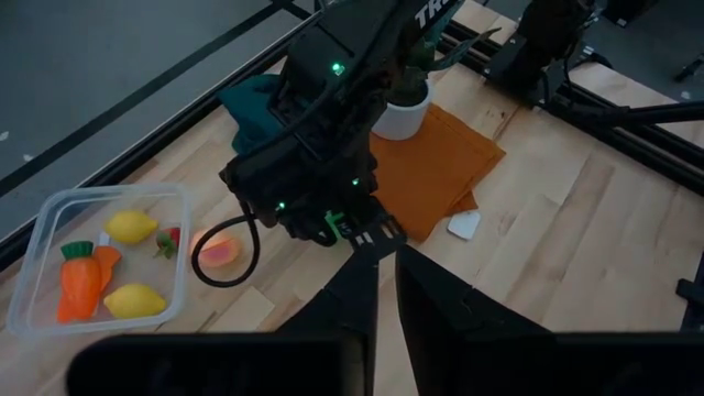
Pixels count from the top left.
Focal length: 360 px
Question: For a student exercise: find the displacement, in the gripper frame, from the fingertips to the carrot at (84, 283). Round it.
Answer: 13 inches to the left, 7 inches down and 10 inches forward

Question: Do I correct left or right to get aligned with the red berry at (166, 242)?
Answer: left

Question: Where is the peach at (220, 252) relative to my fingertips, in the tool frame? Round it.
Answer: 7 inches to the left, 6 inches down and 12 inches forward

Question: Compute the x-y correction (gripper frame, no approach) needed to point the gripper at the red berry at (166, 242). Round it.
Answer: 10 inches to the left and 6 inches down

